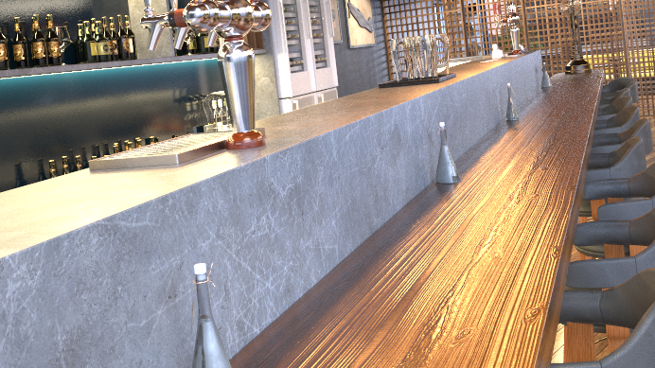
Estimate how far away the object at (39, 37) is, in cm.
402.1
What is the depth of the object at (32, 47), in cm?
417.3
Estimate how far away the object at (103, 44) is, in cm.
455.2
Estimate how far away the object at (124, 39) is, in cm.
465.1
